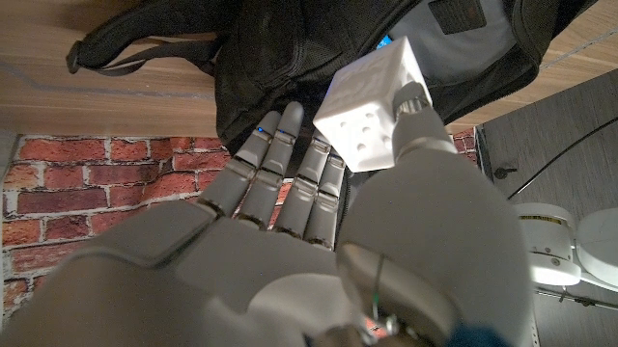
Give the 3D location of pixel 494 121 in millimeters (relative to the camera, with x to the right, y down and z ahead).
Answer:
(1502, -450, 1766)

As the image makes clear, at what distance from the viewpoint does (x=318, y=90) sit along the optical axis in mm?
239

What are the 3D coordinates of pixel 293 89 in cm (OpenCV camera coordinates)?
(-2.1, -9.4, 23.7)

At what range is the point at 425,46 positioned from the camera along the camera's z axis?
29.6 centimetres

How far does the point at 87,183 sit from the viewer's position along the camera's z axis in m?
0.625

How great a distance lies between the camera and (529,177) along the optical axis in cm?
155.1

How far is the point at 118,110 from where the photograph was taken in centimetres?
50.3

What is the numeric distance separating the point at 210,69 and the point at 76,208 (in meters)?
0.596

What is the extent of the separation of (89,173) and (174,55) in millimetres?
574

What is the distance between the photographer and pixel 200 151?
690 mm

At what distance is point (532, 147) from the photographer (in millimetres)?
1527

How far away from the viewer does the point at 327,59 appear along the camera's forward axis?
0.677 ft

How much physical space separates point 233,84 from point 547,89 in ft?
2.644

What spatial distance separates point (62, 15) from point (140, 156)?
0.475 meters

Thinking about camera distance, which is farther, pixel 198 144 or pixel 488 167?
pixel 488 167

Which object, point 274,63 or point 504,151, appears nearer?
point 274,63

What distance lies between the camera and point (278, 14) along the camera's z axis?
195mm

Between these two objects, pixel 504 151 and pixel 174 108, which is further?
pixel 504 151

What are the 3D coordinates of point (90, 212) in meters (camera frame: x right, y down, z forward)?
(-0.647, 0.085, 0.625)

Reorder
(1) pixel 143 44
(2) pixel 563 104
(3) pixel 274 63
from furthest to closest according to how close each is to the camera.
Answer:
(2) pixel 563 104, (1) pixel 143 44, (3) pixel 274 63

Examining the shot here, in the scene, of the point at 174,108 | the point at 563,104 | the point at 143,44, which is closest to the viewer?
the point at 143,44

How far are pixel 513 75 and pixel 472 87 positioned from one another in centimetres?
4.8

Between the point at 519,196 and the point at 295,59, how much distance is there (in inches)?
83.03
